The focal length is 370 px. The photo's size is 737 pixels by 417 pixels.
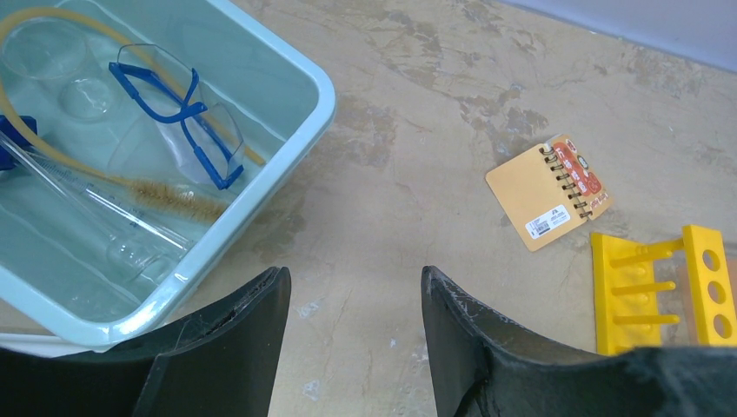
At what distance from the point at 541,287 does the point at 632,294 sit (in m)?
0.11

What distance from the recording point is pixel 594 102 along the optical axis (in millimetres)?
522

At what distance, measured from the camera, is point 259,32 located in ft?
0.83

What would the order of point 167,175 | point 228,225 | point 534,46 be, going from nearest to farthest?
point 228,225 < point 167,175 < point 534,46

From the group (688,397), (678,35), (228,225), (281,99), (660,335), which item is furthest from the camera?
(678,35)

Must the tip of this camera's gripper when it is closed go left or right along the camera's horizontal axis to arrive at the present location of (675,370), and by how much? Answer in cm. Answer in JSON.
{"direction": "right", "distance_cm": 3.4}

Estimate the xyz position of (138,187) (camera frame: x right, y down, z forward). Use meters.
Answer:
(-0.203, -0.021, 0.320)

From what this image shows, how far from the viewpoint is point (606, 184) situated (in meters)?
0.48

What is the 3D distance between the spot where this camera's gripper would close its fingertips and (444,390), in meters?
0.06

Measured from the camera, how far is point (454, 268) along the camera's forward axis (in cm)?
39.7

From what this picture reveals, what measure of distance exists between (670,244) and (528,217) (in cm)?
15.3

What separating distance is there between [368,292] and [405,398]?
0.10m

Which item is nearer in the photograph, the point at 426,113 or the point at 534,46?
the point at 426,113

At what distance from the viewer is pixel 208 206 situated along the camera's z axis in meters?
0.34

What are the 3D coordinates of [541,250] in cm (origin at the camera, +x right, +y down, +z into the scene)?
(19.3, 4.5, 43.0)

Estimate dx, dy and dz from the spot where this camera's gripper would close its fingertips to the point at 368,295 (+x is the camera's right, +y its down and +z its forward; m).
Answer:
(0.002, 0.057, 0.218)

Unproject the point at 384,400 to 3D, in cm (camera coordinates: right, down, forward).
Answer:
(1.0, 17.4, 34.2)

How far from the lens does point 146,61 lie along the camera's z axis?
0.36 m

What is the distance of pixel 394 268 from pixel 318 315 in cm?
8.8

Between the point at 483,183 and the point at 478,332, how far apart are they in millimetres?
375

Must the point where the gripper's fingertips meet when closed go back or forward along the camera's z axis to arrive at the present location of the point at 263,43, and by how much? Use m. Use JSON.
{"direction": "forward", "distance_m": 0.104}

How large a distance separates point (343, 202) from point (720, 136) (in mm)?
601

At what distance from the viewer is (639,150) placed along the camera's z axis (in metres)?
0.52

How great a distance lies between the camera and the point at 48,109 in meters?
0.34

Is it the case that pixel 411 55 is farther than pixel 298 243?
Yes

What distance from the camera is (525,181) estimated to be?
433mm

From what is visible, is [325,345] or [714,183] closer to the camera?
[325,345]
